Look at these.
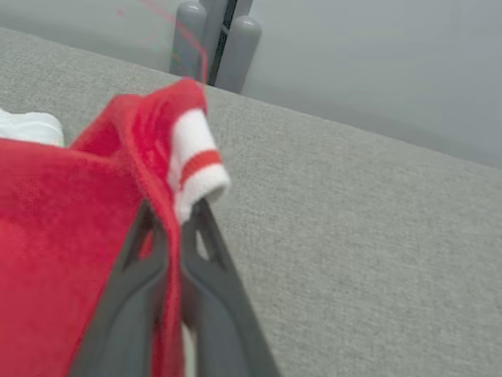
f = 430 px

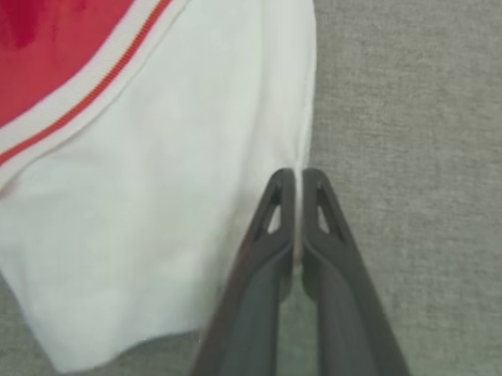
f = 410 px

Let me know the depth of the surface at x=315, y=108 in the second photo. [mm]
133mm

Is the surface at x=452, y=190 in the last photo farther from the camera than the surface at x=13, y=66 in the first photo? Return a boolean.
False

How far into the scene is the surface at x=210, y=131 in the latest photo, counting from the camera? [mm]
117mm

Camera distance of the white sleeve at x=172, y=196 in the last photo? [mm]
112mm

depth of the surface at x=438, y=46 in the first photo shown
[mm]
531mm

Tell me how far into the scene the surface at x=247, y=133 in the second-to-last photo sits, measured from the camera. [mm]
283mm

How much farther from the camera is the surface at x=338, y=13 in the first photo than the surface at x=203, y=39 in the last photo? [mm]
391mm

